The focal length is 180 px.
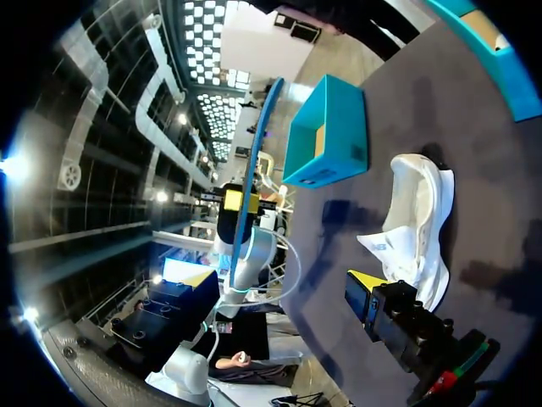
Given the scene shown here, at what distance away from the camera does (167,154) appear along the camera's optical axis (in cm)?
593.3

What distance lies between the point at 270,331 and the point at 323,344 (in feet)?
2.382

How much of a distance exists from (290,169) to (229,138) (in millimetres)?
7858

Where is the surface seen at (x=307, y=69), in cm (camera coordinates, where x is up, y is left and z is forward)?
(378.5, -68.1, 376.8)

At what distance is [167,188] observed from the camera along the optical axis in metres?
6.452

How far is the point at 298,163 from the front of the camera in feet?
2.530

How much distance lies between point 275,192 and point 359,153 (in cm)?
237.1

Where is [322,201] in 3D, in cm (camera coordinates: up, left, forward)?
(2.8, -15.2, 67.8)

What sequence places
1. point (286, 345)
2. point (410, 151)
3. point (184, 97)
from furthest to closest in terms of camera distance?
point (184, 97), point (286, 345), point (410, 151)

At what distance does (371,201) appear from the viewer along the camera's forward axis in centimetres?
41.1

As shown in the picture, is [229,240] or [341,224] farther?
[341,224]

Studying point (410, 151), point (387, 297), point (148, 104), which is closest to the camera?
point (387, 297)

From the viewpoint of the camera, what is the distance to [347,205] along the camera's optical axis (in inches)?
20.08

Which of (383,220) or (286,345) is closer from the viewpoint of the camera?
(383,220)

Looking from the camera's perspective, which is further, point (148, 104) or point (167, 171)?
point (167, 171)

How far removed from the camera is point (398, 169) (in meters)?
0.219

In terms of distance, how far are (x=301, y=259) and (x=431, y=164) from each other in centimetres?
67.5

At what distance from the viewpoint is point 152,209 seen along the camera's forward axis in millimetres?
5761

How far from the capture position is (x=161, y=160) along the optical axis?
577.8 centimetres

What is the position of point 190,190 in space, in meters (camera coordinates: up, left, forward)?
(0.835, 4.271, 7.406)

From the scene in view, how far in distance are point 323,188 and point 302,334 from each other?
0.619 m

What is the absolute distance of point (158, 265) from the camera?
19.438ft

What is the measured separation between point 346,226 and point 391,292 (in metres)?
0.455
